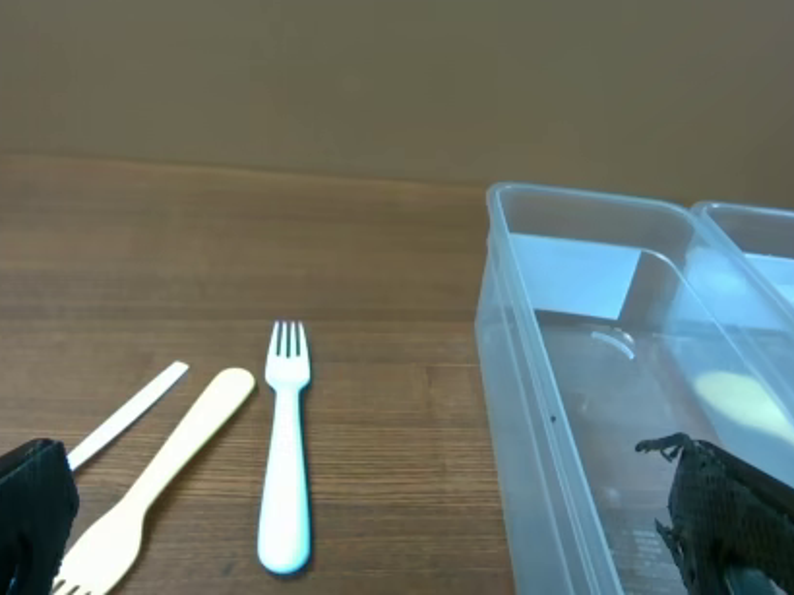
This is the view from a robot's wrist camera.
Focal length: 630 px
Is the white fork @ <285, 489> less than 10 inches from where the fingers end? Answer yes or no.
Yes.
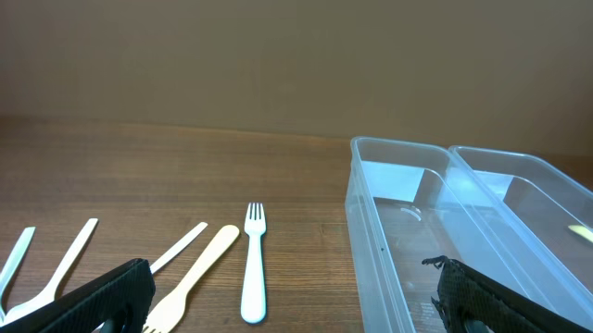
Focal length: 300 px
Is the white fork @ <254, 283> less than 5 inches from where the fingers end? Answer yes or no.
No.
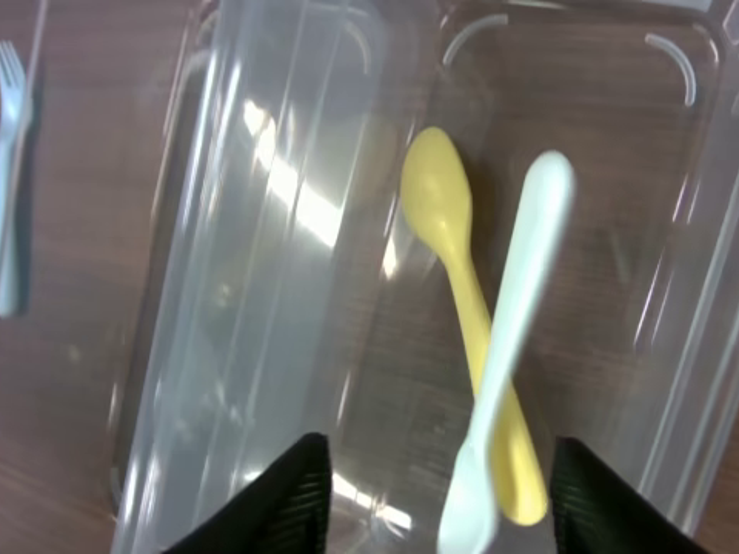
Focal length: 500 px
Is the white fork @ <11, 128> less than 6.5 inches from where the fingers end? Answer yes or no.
No.
